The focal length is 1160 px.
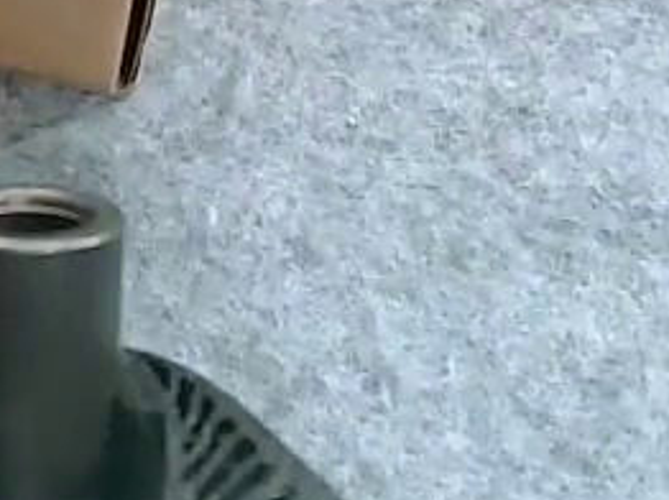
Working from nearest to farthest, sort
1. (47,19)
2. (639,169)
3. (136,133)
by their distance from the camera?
(47,19), (136,133), (639,169)

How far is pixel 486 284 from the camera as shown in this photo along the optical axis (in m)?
0.201

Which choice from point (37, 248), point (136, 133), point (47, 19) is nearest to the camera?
point (37, 248)

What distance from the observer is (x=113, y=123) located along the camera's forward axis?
0.195 m

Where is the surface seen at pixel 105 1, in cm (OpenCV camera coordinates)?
(-3.4, -3.8, 17.1)

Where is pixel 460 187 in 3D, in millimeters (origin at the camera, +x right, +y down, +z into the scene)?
(22, -11, 208)

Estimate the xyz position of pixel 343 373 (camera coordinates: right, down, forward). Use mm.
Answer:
(1, 19, 188)

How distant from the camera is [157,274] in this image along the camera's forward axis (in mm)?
186

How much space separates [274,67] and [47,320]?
0.369ft

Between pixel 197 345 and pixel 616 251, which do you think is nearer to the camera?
pixel 197 345

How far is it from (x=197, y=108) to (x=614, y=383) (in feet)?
0.265

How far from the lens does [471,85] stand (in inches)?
8.58

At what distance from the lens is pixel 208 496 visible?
10.3cm

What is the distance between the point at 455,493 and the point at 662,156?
0.076 m

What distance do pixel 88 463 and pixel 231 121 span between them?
98 millimetres

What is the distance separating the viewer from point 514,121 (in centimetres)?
21.7

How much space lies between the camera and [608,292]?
0.677 feet

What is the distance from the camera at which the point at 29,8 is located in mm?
174

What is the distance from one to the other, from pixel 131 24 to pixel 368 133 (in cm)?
4.9

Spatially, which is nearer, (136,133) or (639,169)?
(136,133)

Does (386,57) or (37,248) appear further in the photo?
(386,57)

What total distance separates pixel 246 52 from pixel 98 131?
0.106ft

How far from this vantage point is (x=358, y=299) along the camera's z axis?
0.636 feet
